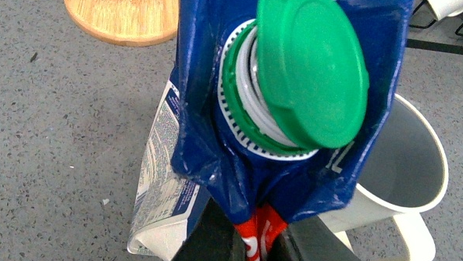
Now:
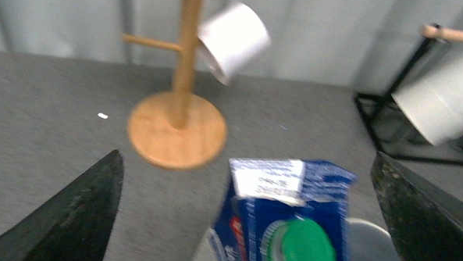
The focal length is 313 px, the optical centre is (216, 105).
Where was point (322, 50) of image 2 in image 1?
out of view
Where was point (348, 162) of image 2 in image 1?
hidden
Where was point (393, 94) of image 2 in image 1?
out of view
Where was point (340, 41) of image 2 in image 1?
out of view
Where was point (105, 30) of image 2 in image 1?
out of view
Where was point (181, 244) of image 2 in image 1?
[136, 128]
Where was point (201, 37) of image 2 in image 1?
out of view
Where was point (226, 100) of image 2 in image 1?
out of view
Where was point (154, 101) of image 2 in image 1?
out of view
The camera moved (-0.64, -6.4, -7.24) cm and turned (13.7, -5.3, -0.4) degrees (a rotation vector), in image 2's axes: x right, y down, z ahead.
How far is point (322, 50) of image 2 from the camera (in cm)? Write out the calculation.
In image 1: out of view, so can't triangulate
Estimated depth ≈ 51.6 cm
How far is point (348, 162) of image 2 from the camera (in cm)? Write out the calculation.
In image 1: hidden, so can't triangulate
Estimated depth ≈ 44.4 cm
